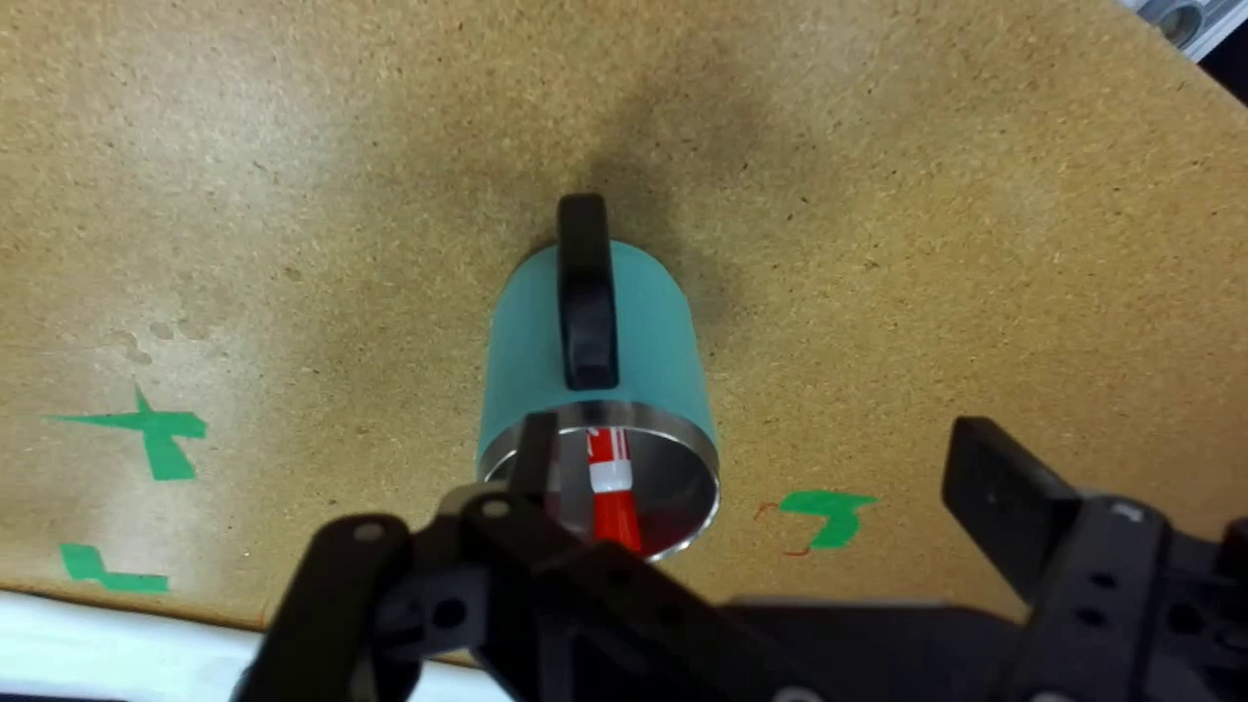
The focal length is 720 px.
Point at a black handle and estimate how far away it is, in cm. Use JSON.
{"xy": [587, 284], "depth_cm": 21.6}
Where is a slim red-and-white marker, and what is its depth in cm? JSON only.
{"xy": [608, 486], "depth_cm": 27.6}
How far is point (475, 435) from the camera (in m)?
0.393
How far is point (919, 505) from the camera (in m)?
0.459
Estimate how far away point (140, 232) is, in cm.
29.7
